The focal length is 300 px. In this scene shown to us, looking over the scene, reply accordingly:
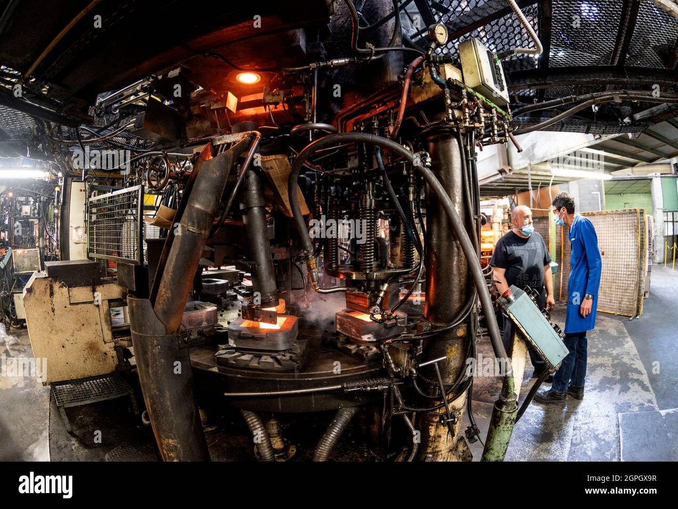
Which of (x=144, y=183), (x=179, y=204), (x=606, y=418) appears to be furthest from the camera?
(x=606, y=418)

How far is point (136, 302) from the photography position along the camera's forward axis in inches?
94.6

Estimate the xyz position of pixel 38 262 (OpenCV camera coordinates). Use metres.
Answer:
(-8.59, 0.24, 8.58)

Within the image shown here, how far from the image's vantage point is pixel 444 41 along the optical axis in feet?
8.32

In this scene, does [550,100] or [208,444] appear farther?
[550,100]

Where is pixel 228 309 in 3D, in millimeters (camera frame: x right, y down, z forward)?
(-1863, 919, 5078)

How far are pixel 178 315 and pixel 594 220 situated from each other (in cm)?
989

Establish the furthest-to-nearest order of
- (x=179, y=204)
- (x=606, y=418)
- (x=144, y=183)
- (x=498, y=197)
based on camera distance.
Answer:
(x=498, y=197) > (x=606, y=418) > (x=144, y=183) > (x=179, y=204)

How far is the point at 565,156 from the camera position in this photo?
7.78 meters

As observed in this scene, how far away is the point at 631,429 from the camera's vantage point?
3.30m

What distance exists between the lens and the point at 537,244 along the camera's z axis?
4615mm

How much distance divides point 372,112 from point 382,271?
163cm

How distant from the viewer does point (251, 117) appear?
4.02m

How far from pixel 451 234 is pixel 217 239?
2529 mm

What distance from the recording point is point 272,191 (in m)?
3.19

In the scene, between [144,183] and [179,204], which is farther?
[144,183]

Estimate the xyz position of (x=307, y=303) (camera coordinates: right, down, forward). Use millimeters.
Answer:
(-528, 830, 5084)

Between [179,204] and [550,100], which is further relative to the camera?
[550,100]

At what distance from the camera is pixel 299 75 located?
3.30 metres

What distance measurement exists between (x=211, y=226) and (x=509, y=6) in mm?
3438

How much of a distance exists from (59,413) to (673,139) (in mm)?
10239

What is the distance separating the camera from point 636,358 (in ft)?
16.8

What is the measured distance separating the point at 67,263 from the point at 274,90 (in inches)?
139
